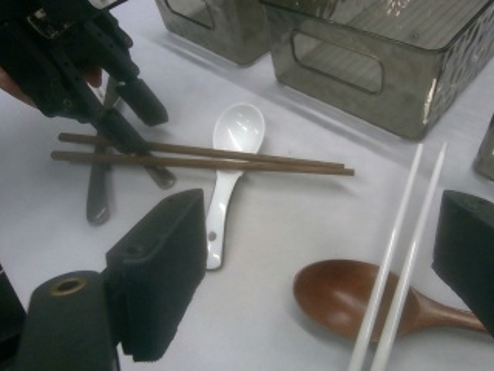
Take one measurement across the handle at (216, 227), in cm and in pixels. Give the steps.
True size ≈ 7.0 cm
Edges: (207, 268), (229, 171)
Apparent size = sqrt((229 - 207)^2 + (268 - 171)^2) = 99 px
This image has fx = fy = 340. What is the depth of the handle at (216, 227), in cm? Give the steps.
Depth = focal length * true size / apparent size = 340 * 7.0 / 99 = 24.0 cm
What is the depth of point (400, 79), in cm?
21.8
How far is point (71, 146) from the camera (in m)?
0.304
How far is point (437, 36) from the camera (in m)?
0.329
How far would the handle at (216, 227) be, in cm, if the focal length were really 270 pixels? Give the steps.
Depth = focal length * true size / apparent size = 270 * 7.0 / 99 = 19.1 cm
